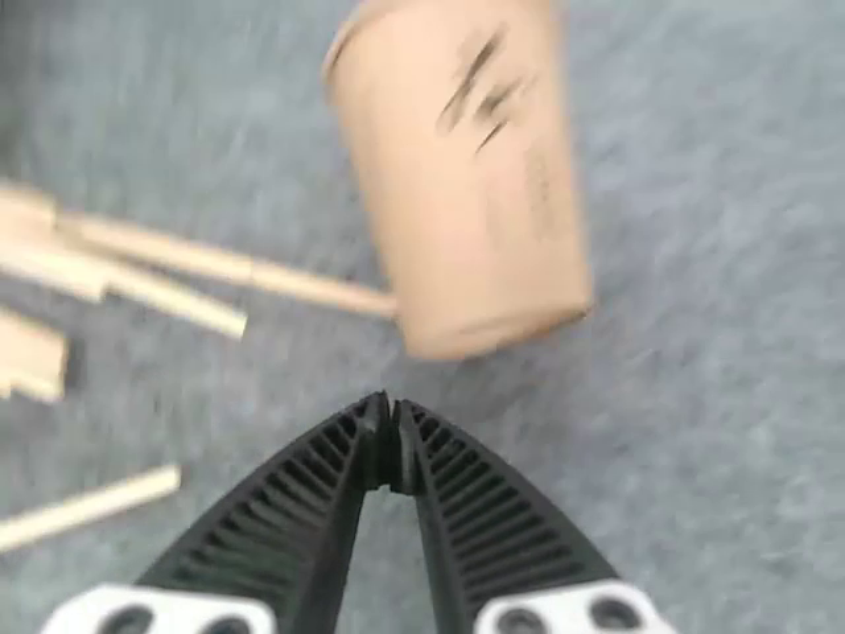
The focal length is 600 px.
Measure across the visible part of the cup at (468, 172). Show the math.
Real size ~ 5.7 cm
Edge pixels: (360, 186), (571, 160)
Size in the image = sqrt((571 - 360)**2 + (186 - 160)**2) = 213 px
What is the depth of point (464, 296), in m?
0.145
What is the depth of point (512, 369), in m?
0.191
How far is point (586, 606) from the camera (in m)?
0.074
